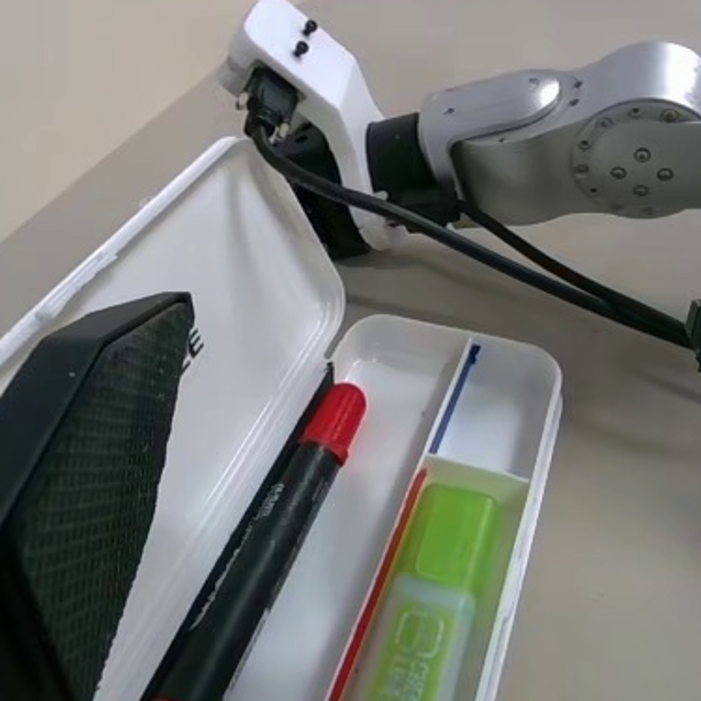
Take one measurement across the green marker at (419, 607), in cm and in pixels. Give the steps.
Physical size ≈ 2.7 cm
Endpoints: (381, 597), (472, 621)
Size in the image = √((472 - 381)² + (621 - 597)²) = 94 px
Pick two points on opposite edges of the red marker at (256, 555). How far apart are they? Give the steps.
Physical size ≈ 1.6 cm
Endpoints: (240, 547), (287, 571)
Size in the image = √((287 - 240)² + (571 - 547)²) = 53 px
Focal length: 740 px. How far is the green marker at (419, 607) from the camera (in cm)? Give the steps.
Depth = focal length · physical size / size in the image = 740 · 2.7 / 94 = 21.3 cm
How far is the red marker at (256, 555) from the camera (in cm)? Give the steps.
Depth = focal length · physical size / size in the image = 740 · 1.6 / 53 = 22.3 cm
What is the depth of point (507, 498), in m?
0.239
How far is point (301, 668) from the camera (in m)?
0.214
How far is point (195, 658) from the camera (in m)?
0.204
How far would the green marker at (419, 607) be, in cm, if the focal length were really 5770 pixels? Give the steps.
Depth = focal length · physical size / size in the image = 5770 · 2.7 / 94 = 165.7 cm
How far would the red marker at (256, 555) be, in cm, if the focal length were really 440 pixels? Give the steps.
Depth = focal length · physical size / size in the image = 440 · 1.6 / 53 = 13.3 cm
